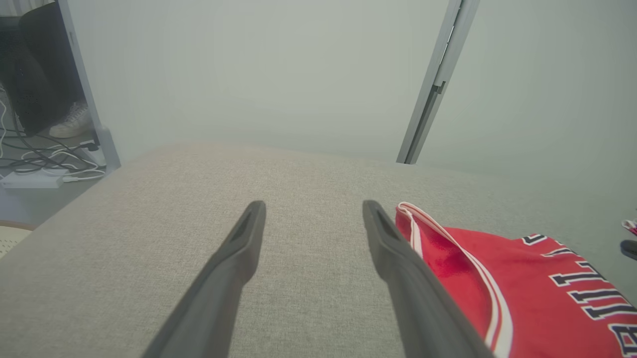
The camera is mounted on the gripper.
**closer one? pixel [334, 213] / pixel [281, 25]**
Between pixel [334, 213] and pixel [281, 25], the one that comes first in depth is pixel [334, 213].

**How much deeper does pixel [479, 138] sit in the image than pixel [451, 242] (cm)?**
Behind pixel [451, 242], at a greater camera distance, sits pixel [479, 138], by 50.4 cm.

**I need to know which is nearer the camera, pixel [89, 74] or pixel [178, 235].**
Between pixel [89, 74] and pixel [178, 235], the lens is nearest to pixel [178, 235].

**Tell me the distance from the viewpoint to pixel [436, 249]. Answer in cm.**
In camera coordinates, pixel [436, 249] has a depth of 25.1 cm.

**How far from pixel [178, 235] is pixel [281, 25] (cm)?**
Measured in 3D, the distance from pixel [281, 25] to pixel [178, 235] is 59.9 cm.

